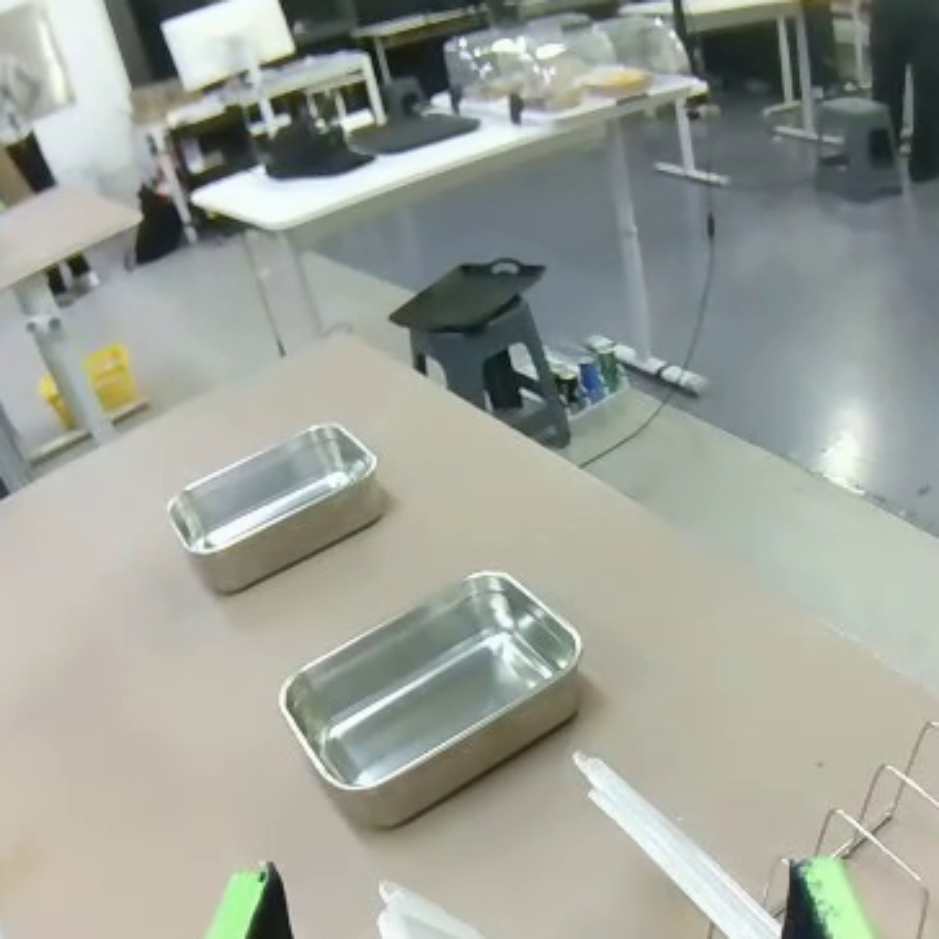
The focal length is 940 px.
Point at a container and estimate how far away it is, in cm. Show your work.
Location: (424, 702)
Endpoints: (316, 767), (565, 621)
Size in the image = √((565 − 316)² + (767 − 621)²) = 289 px
Actual size ≈ 19.1 cm
Distance from the camera = focal length × actual size / size in the image = 940 × 19.1 / 289 = 62.1 cm
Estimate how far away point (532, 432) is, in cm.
254.8
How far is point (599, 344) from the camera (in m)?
2.68
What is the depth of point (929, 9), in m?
3.34
